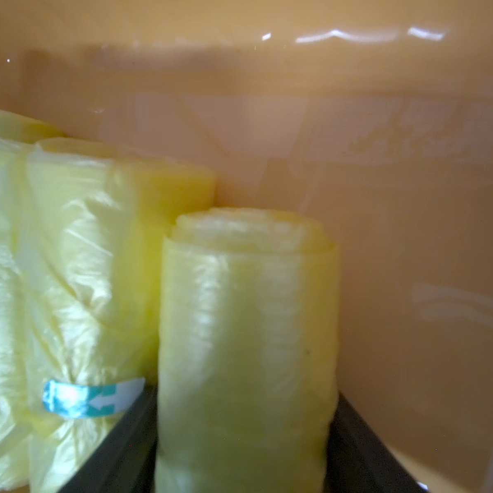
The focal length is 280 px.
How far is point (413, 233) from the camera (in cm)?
8.6
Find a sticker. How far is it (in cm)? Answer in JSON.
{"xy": [72, 401], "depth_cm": 7.6}
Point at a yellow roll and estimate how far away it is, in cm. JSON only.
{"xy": [214, 315], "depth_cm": 6.2}
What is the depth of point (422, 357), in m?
0.089
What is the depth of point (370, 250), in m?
0.091
